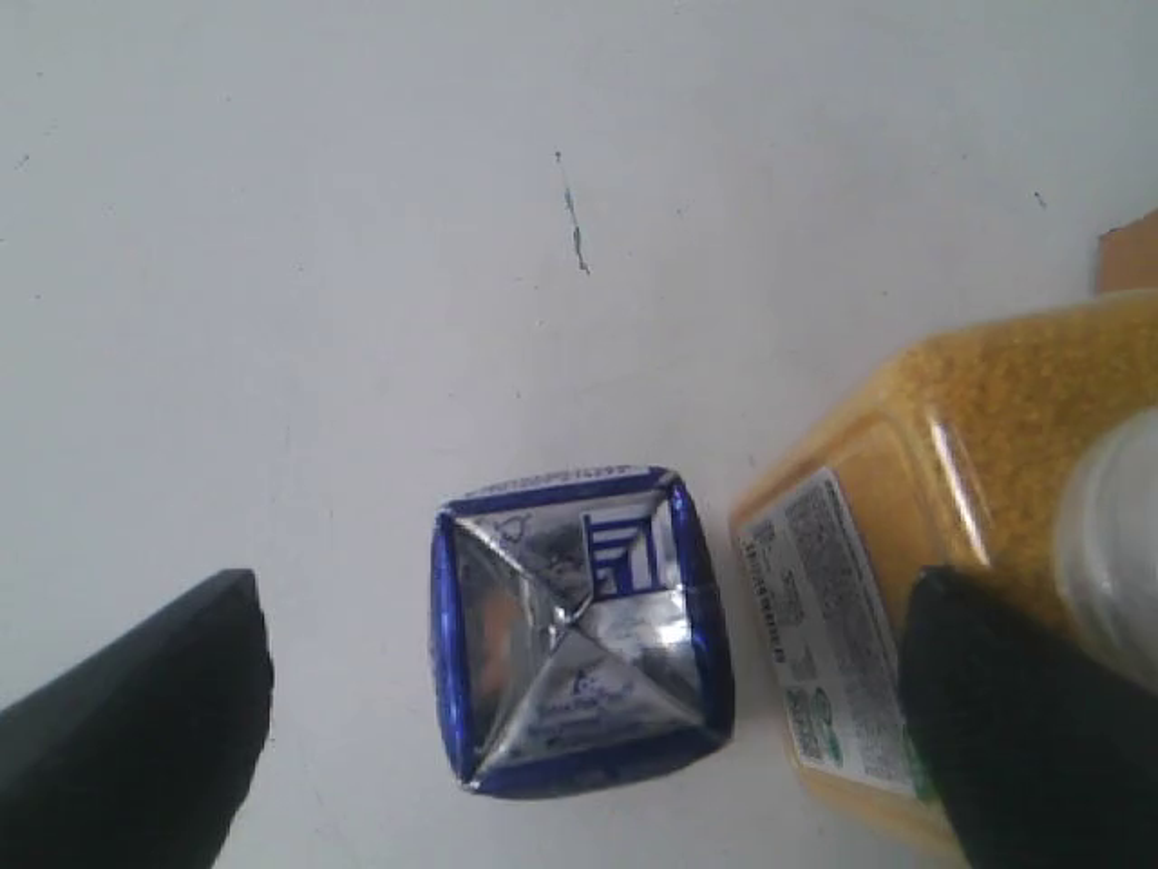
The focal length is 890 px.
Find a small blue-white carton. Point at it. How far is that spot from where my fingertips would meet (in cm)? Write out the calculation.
Where the fingertips would meet: pixel (589, 631), depth ~ 12.0 cm
Small blue-white carton: pixel (579, 625), depth ~ 14.7 cm
Ahead = object depth - fingertip depth = 14.7 - 12.0 = 2.7 cm
Right of the fingertips ~ -0.1 cm
Down from the fingertips ~ 0.6 cm
Total distance = sqrt(ahead**2 + right**2 + down**2) = sqrt(2.7**2 + (-0.1)**2 + 0.6**2) = 2.8 cm
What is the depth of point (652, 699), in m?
0.14
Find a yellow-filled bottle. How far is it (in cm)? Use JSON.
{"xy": [905, 545], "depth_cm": 12.7}
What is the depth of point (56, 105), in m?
0.29
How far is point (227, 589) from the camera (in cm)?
10.7
